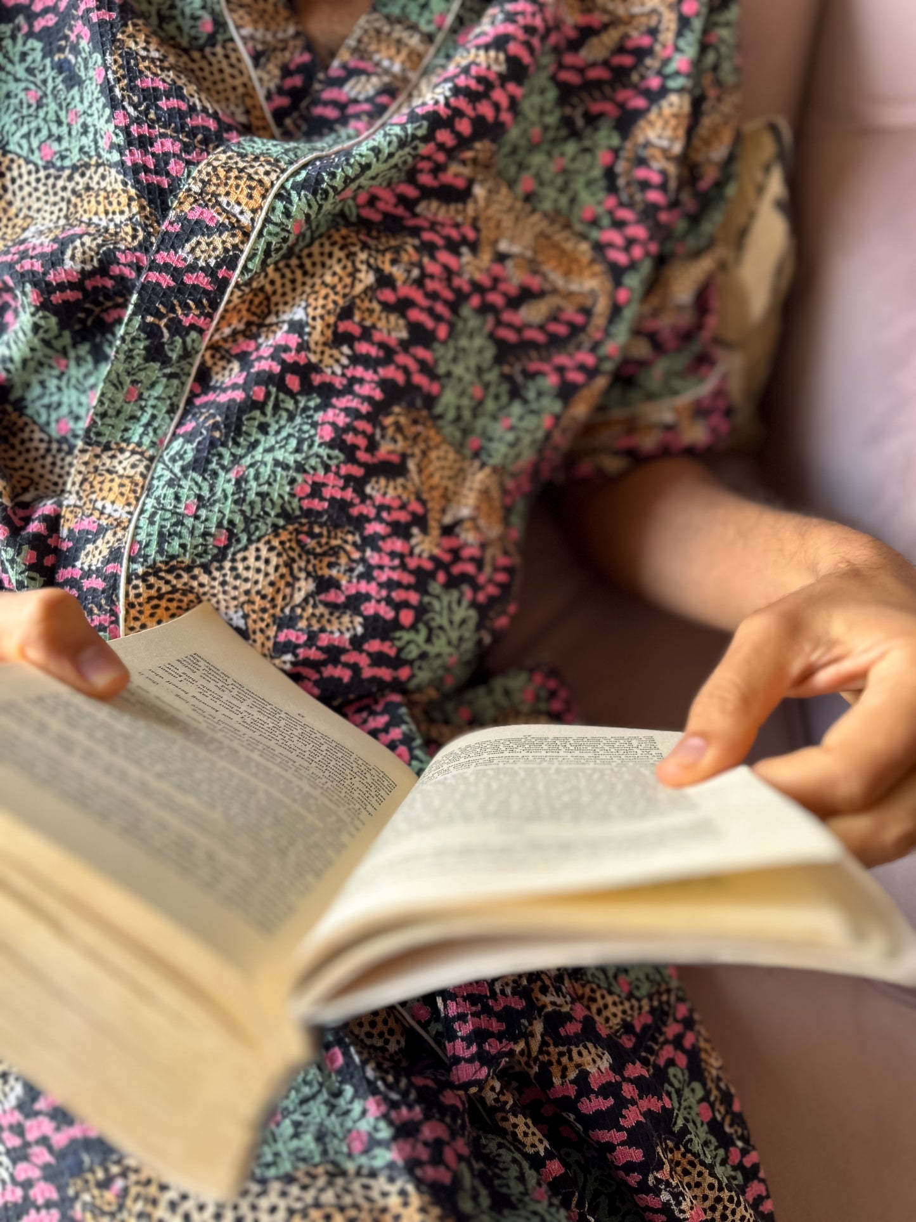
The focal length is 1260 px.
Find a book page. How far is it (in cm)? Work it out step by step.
Location: (567, 825)
Edge pixels: (373, 847), (809, 814)
Size in the image = sqrt((809 - 373)^2 + (847 - 814)^2) = 437 px
Real size ≈ 11.1 cm
Depth = focal length * real size / size in the image = 1260 * 11.1 / 437 = 32.0 cm
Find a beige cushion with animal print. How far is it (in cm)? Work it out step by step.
Location: (755, 270)
Edge pixels: (740, 449), (767, 118)
Size in the image = sqrt((767 - 740)^2 + (449 - 118)^2) = 332 px
Real size ≈ 15.2 cm
Depth = focal length * real size / size in the image = 1260 * 15.2 / 332 = 57.7 cm
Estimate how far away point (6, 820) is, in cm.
31.2
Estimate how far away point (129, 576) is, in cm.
43.6
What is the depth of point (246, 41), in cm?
47.4
